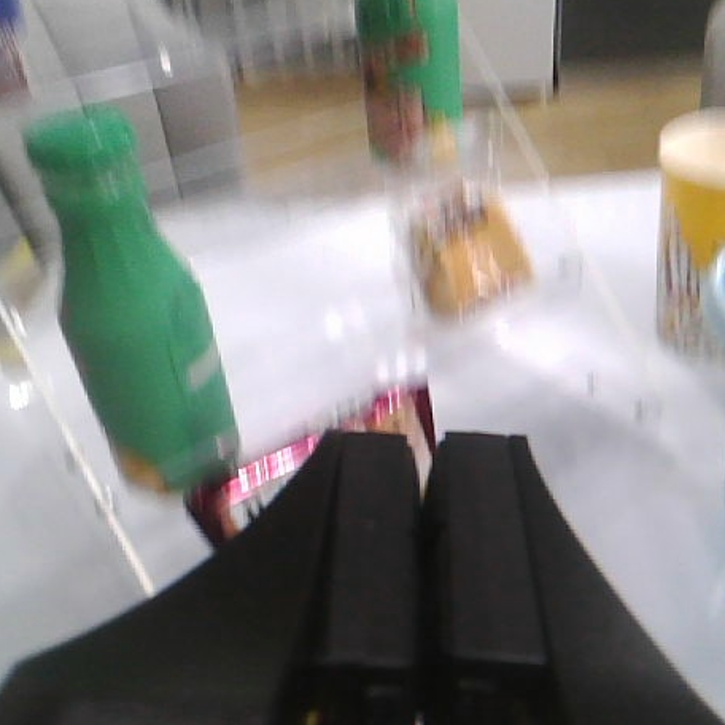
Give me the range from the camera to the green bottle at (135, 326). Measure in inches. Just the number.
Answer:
14
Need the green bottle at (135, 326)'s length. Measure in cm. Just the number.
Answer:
19
